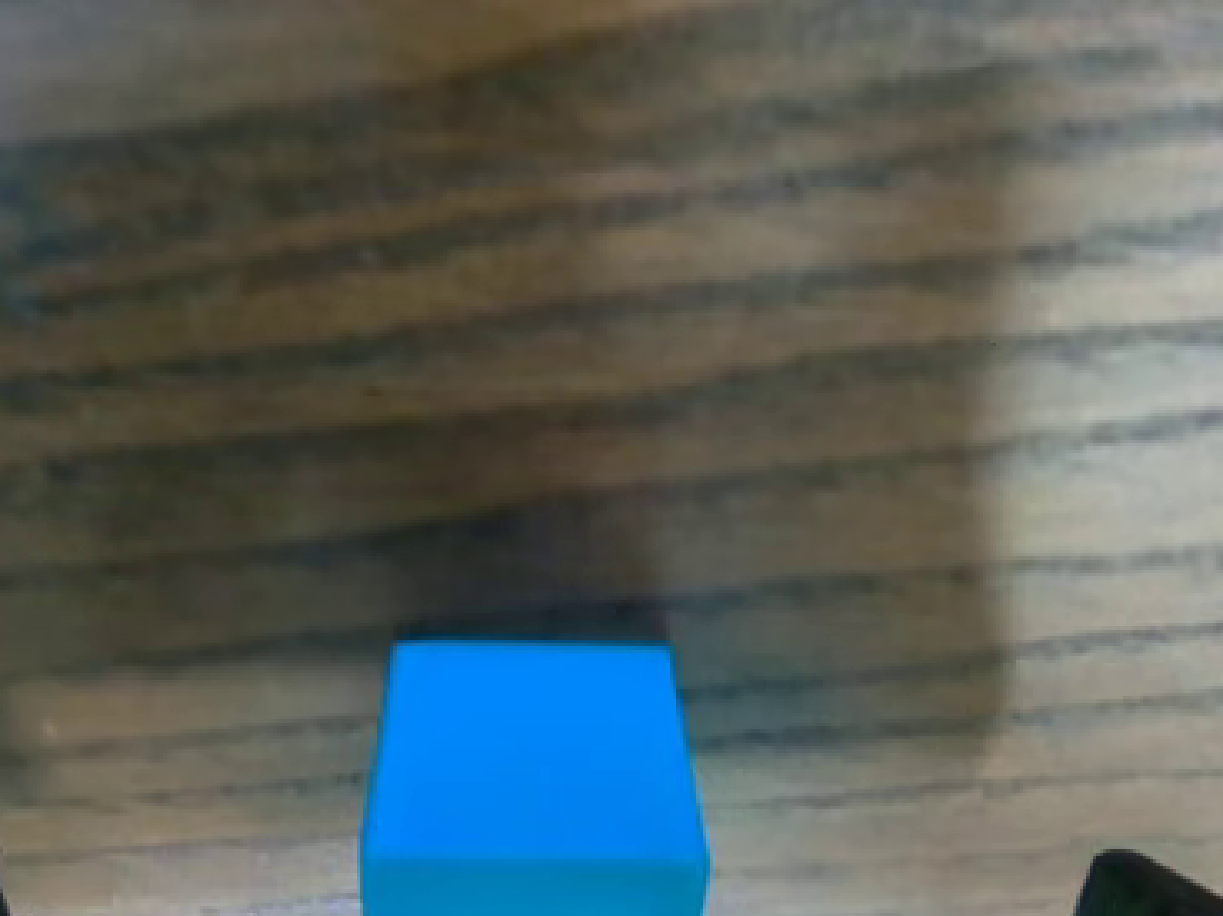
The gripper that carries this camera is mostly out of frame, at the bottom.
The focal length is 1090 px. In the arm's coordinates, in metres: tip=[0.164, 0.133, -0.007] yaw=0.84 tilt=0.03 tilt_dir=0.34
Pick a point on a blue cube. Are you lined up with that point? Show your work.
Blue cube: pixel (531, 844)
Where the gripper would land: (535, 905)
Offset right in the image ≈ 0.000 m
Offset up in the image ≈ 0.018 m
Image right, in the arm's axes = (cos(yaw), sin(yaw)) = (cos(0.84), sin(0.84)) = (0.667, 0.745)
Image up, in the arm's axes = (-sin(yaw), cos(yaw)) = (-0.745, 0.667)
Move = offset right * image right + offset up * image up = 0.000 * (0.667, 0.745) + 0.018 * (-0.745, 0.667) = (-0.013, 0.012) m
New position = tip + move = (0.164, 0.133) + (-0.013, 0.012) = (0.151, 0.145) m
Length of the move = sqrt((-0.013)^2 + 0.012^2) = 0.018 m
Lined up (within 0.02 m)? 0.018 < 0.02, so yes
